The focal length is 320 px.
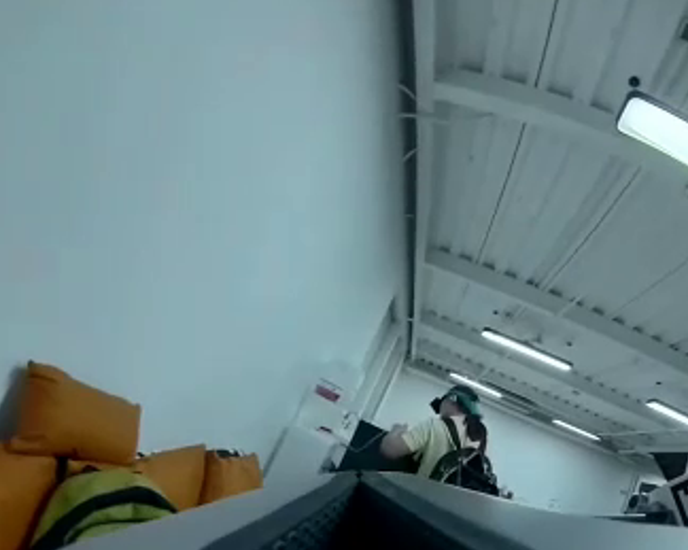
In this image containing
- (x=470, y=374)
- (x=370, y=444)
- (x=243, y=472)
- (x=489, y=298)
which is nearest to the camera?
(x=243, y=472)

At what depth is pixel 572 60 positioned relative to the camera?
44.97 inches

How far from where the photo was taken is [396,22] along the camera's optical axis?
1351 mm

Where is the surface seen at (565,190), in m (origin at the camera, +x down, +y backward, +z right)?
(-0.542, -1.678, 1.310)

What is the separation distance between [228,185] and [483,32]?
1.39 metres

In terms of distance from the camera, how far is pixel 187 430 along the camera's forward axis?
3.042 feet

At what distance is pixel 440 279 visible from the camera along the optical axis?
10.616 feet

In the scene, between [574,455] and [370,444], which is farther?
[574,455]

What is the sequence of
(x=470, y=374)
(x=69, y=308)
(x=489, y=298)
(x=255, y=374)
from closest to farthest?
(x=69, y=308), (x=255, y=374), (x=489, y=298), (x=470, y=374)

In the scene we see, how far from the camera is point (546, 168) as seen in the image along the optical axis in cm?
164.3

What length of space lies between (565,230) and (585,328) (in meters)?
1.05

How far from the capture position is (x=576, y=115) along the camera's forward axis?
4.082ft

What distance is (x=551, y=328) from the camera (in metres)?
2.87

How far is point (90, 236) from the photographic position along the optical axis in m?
0.54

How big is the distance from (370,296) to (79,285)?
6.326ft

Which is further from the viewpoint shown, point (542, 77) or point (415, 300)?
point (415, 300)

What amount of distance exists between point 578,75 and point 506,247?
146.5cm

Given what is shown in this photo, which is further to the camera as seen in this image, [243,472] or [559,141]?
[559,141]

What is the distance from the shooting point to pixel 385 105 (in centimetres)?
157.8

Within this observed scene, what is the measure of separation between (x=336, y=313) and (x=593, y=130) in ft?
5.31

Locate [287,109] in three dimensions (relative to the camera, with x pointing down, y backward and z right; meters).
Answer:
(-0.520, -0.961, -0.176)

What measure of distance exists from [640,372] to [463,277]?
2283mm

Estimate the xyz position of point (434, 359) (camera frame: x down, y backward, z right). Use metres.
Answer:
(1.100, -3.986, 1.180)
